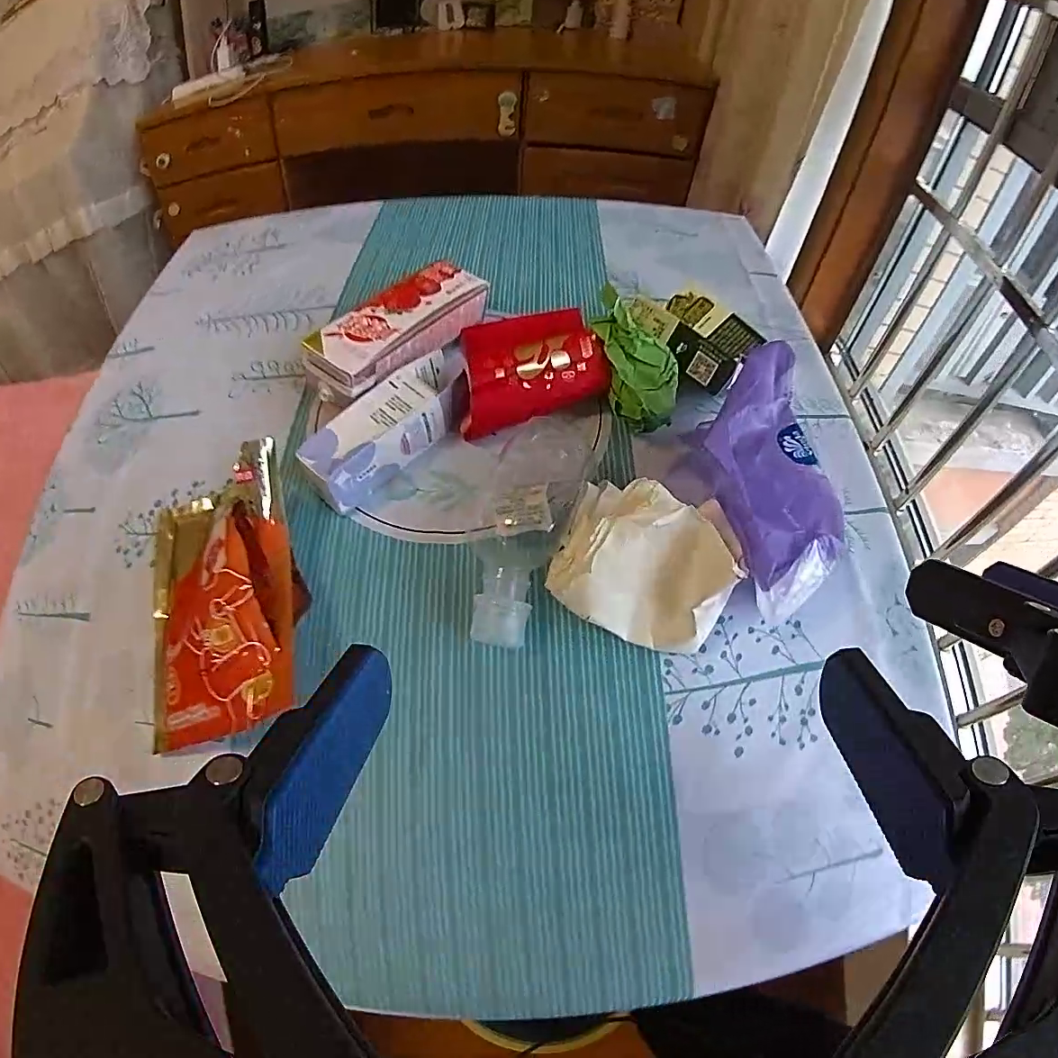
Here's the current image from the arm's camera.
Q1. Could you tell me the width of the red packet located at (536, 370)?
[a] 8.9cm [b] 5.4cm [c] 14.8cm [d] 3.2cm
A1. a

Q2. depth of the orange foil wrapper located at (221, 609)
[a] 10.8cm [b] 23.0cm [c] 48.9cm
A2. b

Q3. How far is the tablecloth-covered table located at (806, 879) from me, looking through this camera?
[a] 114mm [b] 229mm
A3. b

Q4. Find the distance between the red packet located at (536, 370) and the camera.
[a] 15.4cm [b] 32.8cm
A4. b

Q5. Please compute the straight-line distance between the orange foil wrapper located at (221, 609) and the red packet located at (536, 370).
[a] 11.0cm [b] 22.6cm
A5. b

